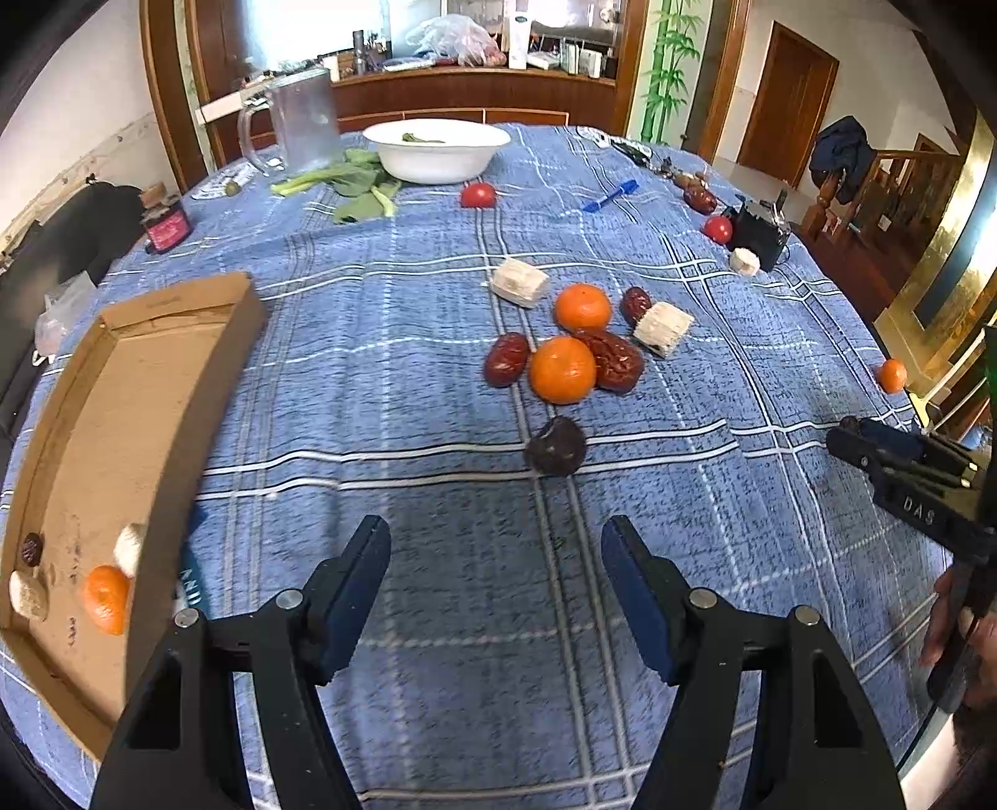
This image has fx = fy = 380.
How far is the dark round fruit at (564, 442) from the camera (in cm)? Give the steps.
Real size ≈ 2.7 cm
Opposite edges: (537, 470), (580, 427)
Apparent size = √((580 - 537)² + (470 - 427)²) = 61 px
Distance = focal length · real size / apparent size = 380 · 2.7 / 61 = 16.8 cm
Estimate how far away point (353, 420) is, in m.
0.185
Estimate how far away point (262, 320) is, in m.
0.215
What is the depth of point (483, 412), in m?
0.190
